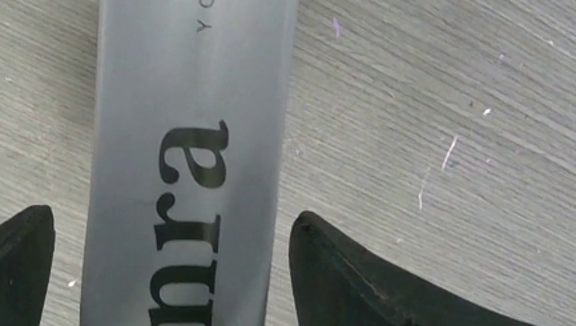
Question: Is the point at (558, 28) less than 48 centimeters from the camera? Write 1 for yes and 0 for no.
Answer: 1

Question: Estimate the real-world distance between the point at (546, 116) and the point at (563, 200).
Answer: I get 4.6 centimeters.

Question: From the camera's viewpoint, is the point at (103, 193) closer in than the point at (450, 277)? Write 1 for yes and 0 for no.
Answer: 1

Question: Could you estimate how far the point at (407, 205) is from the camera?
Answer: Maybe 29.4 centimeters.

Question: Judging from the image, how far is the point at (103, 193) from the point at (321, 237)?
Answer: About 4.7 centimeters apart.

